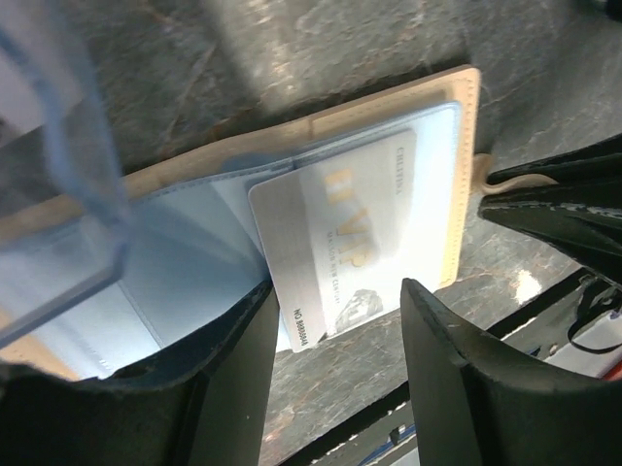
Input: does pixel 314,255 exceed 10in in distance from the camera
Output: no
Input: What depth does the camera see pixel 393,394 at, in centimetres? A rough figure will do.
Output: 30cm
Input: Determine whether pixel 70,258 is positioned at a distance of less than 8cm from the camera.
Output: no
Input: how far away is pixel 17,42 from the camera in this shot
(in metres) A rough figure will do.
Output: 0.09m
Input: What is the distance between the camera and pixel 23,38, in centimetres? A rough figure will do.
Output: 9cm
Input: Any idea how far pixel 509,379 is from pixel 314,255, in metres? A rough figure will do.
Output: 0.09m
